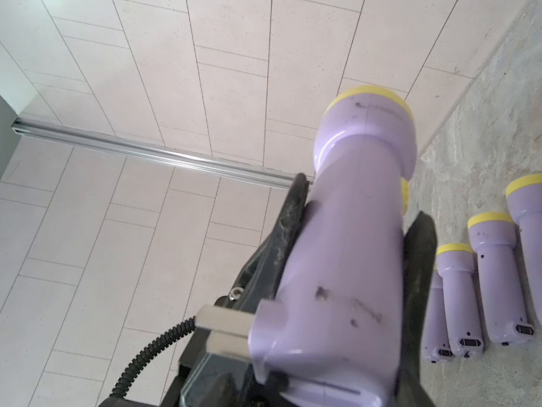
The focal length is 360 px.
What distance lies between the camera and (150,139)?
2.871 feet

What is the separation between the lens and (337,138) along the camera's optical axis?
167mm

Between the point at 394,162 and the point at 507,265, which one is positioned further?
the point at 507,265

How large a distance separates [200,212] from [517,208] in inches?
27.01

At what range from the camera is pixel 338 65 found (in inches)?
22.31

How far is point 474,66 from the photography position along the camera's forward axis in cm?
51.1

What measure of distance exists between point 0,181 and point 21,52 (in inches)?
12.29

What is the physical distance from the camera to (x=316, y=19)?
50.6 cm

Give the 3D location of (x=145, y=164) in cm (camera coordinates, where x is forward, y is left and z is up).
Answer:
(90.8, 30.1, 9.0)

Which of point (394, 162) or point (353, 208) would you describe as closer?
point (353, 208)

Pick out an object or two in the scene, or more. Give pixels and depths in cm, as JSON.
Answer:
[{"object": "plug", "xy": [226, 330], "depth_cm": 12.4}, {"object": "flashlight", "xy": [344, 257], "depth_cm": 11.4}]

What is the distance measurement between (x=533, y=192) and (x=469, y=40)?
0.911 feet

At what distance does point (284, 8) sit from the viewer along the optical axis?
0.503 metres

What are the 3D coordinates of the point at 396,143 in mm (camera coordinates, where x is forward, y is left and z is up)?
(163, -60, 26)

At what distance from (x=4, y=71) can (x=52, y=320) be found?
1.566 feet

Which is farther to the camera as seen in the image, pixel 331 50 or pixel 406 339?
pixel 331 50

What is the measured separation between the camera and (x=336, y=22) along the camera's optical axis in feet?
1.644

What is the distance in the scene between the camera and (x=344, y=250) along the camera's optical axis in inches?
4.58
